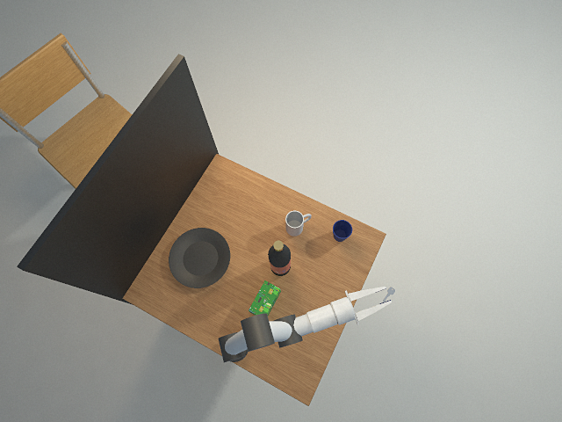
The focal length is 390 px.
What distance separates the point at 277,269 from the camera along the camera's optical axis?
1343 mm

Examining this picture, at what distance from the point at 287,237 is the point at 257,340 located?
1.923 ft

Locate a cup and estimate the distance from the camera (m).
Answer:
(342, 230), 1.504 m

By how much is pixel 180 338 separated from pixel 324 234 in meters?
1.01

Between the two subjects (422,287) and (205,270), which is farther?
(422,287)

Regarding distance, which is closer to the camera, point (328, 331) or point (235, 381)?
point (328, 331)

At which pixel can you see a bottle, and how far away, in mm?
(279, 258), 1251 mm

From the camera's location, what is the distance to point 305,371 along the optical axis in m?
1.34

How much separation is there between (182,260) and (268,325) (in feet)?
1.97

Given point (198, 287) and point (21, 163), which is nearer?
point (198, 287)

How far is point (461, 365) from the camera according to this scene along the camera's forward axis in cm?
192.0

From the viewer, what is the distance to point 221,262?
1.46m

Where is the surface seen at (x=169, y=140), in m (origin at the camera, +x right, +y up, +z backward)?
(-0.357, 0.227, -1.246)

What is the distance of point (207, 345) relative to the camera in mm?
1373

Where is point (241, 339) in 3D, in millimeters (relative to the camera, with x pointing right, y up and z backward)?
(-109, -352, -1059)

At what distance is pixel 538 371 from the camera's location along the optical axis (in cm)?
190.4

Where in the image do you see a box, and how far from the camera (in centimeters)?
(264, 299), 134.9 centimeters

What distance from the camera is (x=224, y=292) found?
1.44 metres

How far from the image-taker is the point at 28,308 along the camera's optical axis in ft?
6.76

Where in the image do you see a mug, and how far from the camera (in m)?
[295, 221], 1.520 m

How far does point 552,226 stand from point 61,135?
263.3cm
